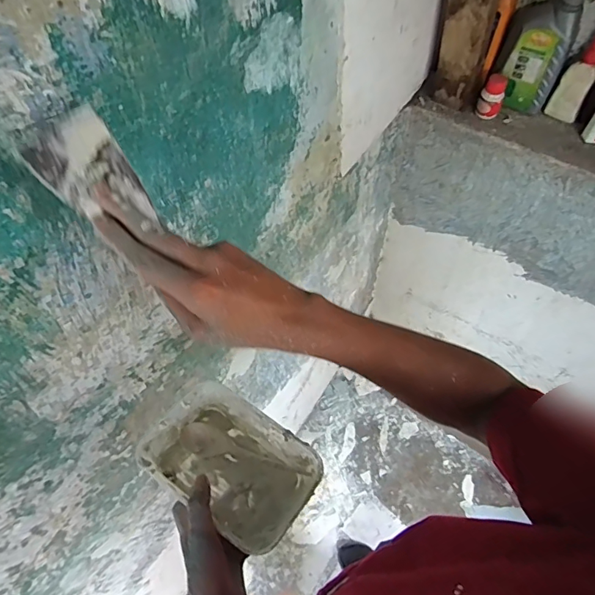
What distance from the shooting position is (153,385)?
61.7cm

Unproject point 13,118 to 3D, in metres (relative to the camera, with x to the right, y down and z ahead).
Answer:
(-0.190, -0.119, 0.305)

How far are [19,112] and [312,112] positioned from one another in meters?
0.40

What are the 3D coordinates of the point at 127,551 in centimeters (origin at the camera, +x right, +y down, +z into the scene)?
(-30.1, 45.0, 81.1)

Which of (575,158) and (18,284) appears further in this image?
(575,158)

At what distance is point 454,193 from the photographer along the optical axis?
3.326 ft

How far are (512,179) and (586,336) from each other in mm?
460

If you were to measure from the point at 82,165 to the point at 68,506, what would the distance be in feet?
1.56

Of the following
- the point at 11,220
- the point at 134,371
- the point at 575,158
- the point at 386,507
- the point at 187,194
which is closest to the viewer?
the point at 11,220

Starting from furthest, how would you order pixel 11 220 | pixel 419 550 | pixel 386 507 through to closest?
pixel 386 507 → pixel 419 550 → pixel 11 220

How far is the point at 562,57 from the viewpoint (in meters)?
0.78

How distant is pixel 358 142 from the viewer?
31.34 inches

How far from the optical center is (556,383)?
1.28 meters

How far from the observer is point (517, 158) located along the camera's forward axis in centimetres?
86.2

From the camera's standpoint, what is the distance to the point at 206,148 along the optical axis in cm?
47.9

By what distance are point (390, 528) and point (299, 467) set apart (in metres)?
1.06

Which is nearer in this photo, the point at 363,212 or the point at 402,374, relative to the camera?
the point at 402,374

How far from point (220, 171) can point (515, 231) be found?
2.396 ft

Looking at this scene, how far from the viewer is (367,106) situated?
2.449 feet

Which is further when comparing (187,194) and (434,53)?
(434,53)

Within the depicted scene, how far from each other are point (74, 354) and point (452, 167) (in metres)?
0.81

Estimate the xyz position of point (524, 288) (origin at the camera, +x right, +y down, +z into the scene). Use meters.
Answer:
(0.539, -0.022, 1.085)

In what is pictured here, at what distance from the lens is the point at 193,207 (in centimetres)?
50.5
